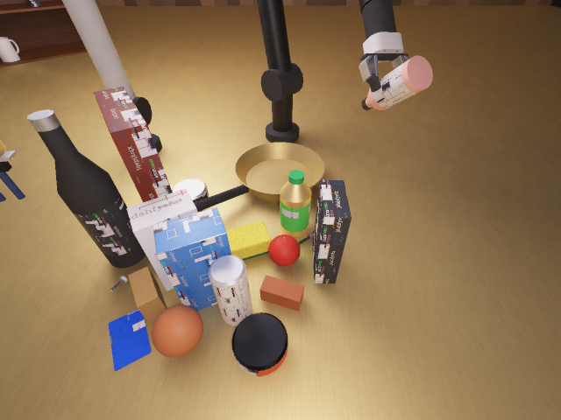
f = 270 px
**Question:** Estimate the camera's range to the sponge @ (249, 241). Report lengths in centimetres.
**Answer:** 53.9 cm.

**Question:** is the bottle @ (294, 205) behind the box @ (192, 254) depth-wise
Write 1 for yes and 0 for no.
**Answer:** 1

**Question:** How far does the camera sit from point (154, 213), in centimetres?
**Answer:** 41.6 cm.

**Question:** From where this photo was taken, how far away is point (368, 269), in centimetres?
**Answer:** 53.7 cm.

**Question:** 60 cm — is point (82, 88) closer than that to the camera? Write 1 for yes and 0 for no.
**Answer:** 0

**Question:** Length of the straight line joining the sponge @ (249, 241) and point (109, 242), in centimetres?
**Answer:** 25.2 cm.

